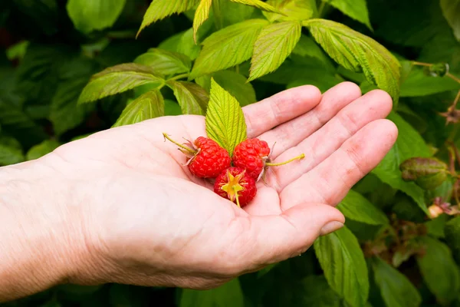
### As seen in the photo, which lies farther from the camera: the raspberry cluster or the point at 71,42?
The point at 71,42 is further.

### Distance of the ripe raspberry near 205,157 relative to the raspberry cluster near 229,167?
About 16 mm apart.

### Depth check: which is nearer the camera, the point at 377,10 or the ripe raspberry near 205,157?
The ripe raspberry near 205,157 is nearer the lens.

